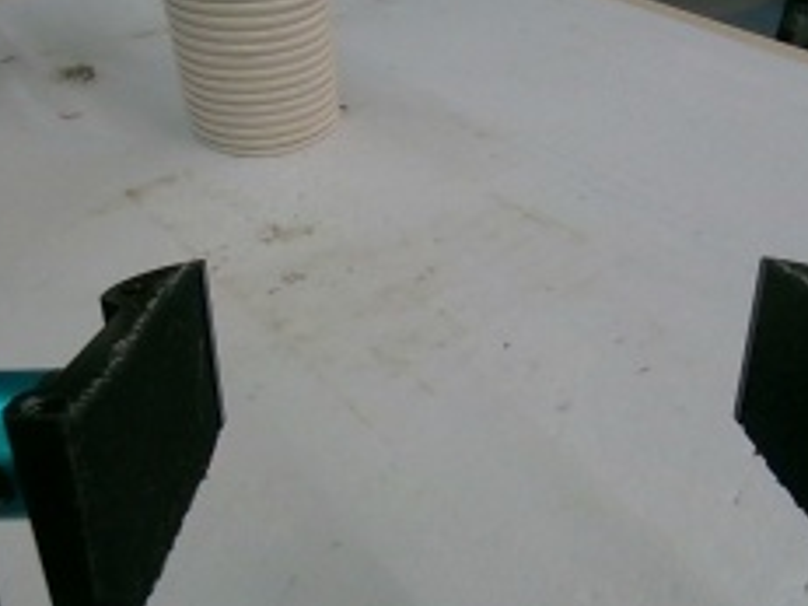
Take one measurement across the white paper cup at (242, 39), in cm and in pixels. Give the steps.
Real size ≈ 7.0 cm
Edge pixels: (171, 46), (332, 32)
Size in the image = sqrt((332 - 171)^2 + (46 - 32)^2) = 162 px
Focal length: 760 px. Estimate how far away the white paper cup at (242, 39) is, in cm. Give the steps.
Distance = focal length * real size / size in the image = 760 * 7.0 / 162 = 32.8 cm
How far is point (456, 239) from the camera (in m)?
0.297
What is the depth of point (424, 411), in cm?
22.9
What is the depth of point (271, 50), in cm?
32.1
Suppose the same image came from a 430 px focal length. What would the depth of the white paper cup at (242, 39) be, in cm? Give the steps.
Distance = focal length * real size / size in the image = 430 * 7.0 / 162 = 18.6 cm
